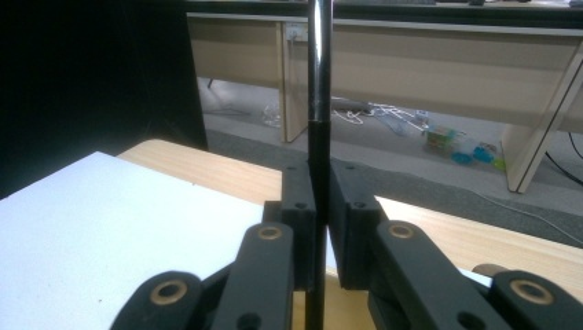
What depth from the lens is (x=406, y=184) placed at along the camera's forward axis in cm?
150.0

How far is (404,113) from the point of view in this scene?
2.21m

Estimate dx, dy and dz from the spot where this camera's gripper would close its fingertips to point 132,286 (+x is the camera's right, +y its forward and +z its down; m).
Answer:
(-0.151, 0.154, 0.103)

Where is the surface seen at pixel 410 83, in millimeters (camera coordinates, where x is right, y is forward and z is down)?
(567, 1414, -388)

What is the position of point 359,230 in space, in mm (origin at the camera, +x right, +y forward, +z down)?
(18, 76, 17)

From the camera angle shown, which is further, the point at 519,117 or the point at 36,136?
the point at 519,117

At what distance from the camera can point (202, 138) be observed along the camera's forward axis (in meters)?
1.40

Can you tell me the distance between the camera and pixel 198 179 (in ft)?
1.47

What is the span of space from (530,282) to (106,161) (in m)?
0.51

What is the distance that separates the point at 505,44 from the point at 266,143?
128.9cm

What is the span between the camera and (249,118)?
86.96 inches

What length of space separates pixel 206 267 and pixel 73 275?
0.409ft

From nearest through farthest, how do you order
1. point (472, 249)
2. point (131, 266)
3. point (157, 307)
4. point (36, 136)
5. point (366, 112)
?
1. point (157, 307)
2. point (131, 266)
3. point (472, 249)
4. point (36, 136)
5. point (366, 112)

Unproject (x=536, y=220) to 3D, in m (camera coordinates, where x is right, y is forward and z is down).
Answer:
(1.048, 1.264, 0.238)

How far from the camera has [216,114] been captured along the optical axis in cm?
229.0

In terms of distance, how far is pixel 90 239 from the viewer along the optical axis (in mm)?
315

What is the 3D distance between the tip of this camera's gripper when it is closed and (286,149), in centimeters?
172.3

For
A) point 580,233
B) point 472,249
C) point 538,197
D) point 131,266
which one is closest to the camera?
point 131,266

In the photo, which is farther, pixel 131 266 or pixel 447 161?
pixel 447 161

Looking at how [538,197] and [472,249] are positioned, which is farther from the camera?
[538,197]

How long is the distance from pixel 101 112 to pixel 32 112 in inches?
8.88

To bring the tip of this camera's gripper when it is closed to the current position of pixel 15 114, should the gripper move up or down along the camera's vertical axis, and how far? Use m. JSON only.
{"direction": "up", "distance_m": 0.143}

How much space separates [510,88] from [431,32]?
408 millimetres

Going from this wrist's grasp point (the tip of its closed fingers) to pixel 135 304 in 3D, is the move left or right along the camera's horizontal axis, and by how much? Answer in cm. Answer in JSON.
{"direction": "left", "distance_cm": 3.6}

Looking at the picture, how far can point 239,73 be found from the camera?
1781 mm

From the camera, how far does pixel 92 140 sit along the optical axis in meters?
1.05

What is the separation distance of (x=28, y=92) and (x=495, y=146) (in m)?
2.09
